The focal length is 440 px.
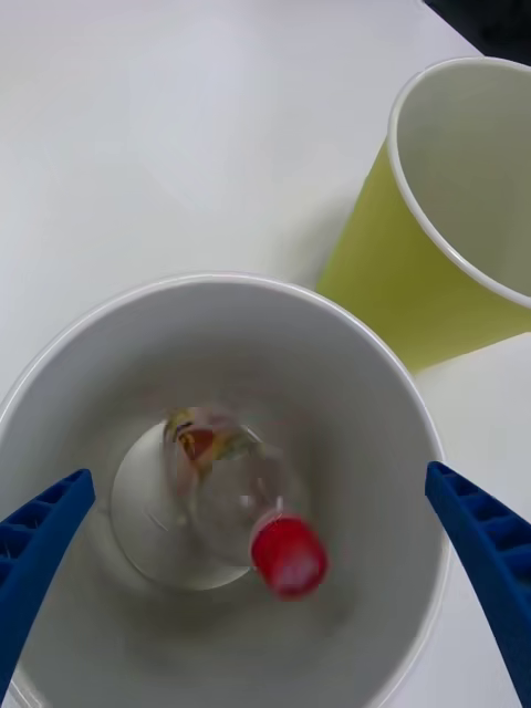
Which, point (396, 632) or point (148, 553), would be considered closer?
point (396, 632)

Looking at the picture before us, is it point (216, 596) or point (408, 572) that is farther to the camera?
point (216, 596)

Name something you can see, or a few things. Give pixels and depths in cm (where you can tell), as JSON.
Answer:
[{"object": "gray bin", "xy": [355, 399], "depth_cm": 26.1}, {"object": "plastic bottle", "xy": [237, 497]}]

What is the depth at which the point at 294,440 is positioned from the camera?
1.106 feet

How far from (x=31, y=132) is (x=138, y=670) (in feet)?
1.686

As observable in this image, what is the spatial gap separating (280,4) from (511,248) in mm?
501

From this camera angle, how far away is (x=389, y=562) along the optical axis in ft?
0.752

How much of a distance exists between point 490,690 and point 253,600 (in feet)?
0.869

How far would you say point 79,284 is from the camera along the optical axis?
16.88 inches

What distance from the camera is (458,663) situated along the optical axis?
0.393 meters

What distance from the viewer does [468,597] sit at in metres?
0.412

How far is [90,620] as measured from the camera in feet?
0.740

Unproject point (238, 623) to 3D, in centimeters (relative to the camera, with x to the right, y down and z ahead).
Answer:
(-1.7, 17.3, 27.9)

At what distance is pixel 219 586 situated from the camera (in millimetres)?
341

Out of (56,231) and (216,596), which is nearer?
(216,596)

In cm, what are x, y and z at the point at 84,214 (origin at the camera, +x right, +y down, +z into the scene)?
(-18.8, -14.9, 45.4)

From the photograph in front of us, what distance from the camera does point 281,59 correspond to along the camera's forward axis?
0.583 metres

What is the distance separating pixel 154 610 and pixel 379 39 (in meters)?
0.770
